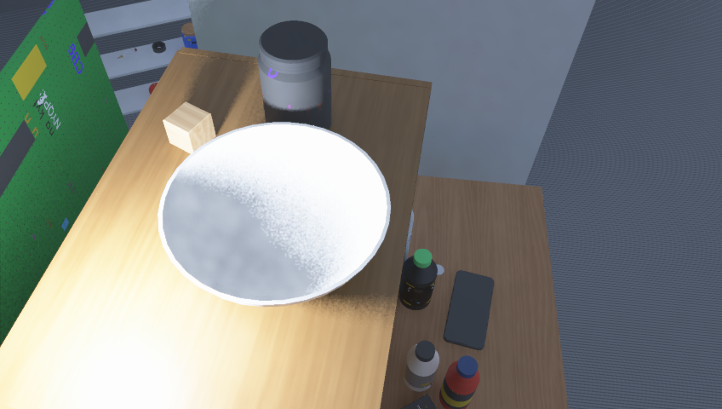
The point at (479,285) has a depth from the camera of one hundred ten centimetres.
The bottle @ (421,365) has a depth from the camera of ninety-two centimetres.
The jar @ (295,74) has a depth from the camera of fifty centimetres.
The point at (524,377) has a depth from the camera of one hundred centimetres.
The point at (421,365) has a depth from the camera of ninety-two centimetres.
The phone @ (469,310) has a depth from the camera of one hundred seven centimetres.
As far as I can tell, the point at (404,287) is one hundred four centimetres from the camera.
The range from the camera to the point at (467,285) is one hundred ten centimetres.
